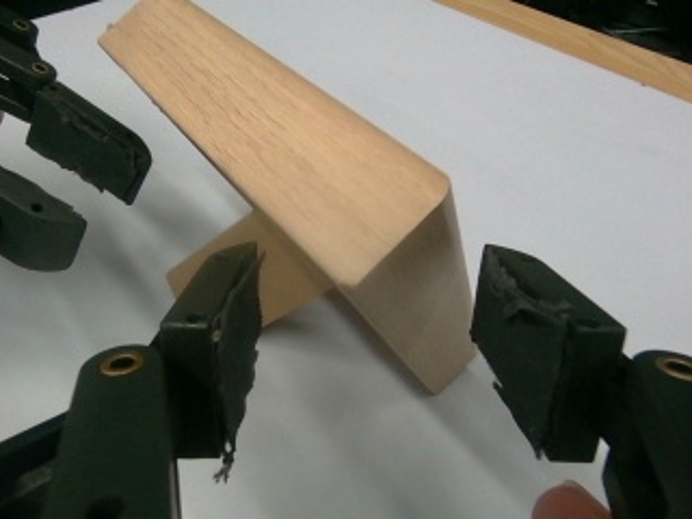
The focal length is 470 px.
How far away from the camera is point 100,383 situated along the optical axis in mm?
61

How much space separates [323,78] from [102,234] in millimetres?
187

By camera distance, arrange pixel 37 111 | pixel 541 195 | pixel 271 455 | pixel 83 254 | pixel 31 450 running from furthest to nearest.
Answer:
pixel 541 195
pixel 83 254
pixel 271 455
pixel 37 111
pixel 31 450

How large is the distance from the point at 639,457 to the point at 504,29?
0.44 meters

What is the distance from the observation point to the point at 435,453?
6.70 inches

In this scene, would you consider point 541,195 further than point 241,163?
Yes

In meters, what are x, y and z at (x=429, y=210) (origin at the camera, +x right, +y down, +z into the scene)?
(0.014, -0.008, 0.081)

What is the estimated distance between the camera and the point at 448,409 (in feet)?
0.59

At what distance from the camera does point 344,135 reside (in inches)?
3.65

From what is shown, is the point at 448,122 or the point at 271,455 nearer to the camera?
the point at 271,455

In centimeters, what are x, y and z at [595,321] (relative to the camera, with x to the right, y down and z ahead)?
(3.8, 1.0, 7.4)

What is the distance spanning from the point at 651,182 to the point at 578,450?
240mm

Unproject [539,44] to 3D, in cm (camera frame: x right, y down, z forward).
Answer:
(14.8, -16.6, 36.8)

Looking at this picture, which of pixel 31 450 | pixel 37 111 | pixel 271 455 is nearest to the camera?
pixel 31 450

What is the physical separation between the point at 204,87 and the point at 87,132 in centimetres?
5.9

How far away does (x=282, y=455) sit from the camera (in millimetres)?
168

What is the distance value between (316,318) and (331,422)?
46mm

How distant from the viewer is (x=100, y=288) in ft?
0.70

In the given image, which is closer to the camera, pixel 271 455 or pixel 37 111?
pixel 37 111

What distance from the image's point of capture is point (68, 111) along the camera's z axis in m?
0.14

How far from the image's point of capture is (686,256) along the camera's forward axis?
0.761ft

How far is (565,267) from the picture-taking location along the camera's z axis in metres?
0.23

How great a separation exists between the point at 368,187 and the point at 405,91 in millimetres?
260
